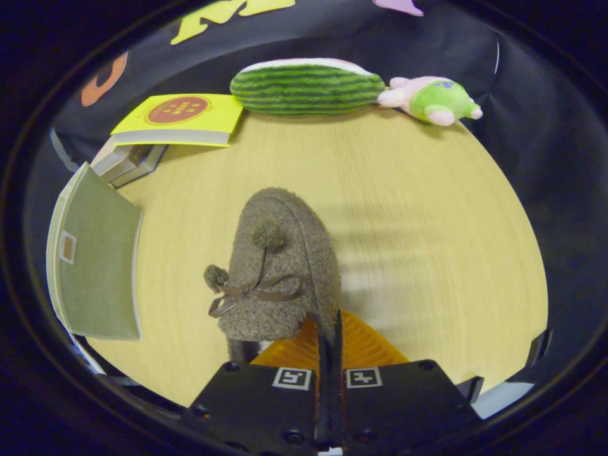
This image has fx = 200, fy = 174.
Relative to the camera, the tabletop near (424, 222) sits at a depth of 21.4 cm.
The scene depth at the spot at pixel (458, 263) is 18.5 cm.
The spot at pixel (425, 227) appears at a camera distance of 21.2 cm.
The distance between the camera and the spot at pixel (287, 283) comes out to 11.5 cm.
Of the spot at pixel (354, 346) and the spot at pixel (297, 97), the one farther from the camera is the spot at pixel (297, 97).
The scene depth at the spot at pixel (411, 106) is 25.7 cm.
Seen from the camera, the spot at pixel (433, 111) lies at a depth of 22.4 cm.
